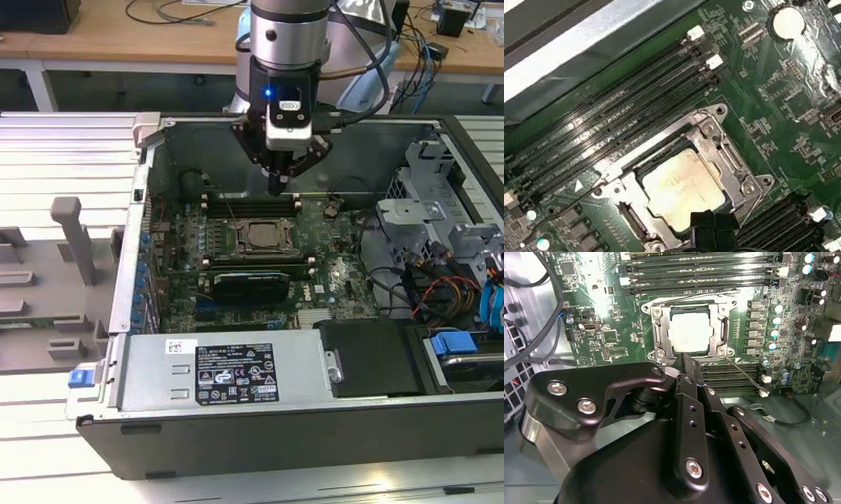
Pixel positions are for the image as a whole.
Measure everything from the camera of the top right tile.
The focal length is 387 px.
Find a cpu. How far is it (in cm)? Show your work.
Location: (683, 184)
Endpoints: (653, 214), (709, 171)
Span in the image = sqrt((709 - 653)**2 + (214 - 171)**2) = 71 px
Actual span ~ 4.5 cm
Depth = focal length * actual span / span in the image = 387 * 4.5 / 71 = 24.5 cm
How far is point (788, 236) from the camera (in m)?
0.250
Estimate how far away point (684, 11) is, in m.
0.242
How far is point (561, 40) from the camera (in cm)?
9.8
